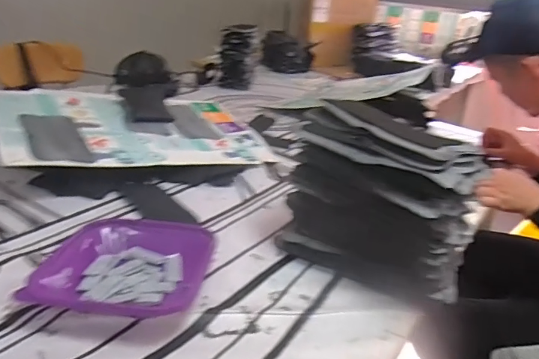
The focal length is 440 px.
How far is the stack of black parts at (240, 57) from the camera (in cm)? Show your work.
Edges: (241, 24), (234, 89)
Actual size ≈ 23.6 cm
Size in pixels = √((241 - 234)² + (89 - 24)²) = 65 px
Distance = focal length · actual size / size in pixels = 440 · 23.6 / 65 = 159.8 cm
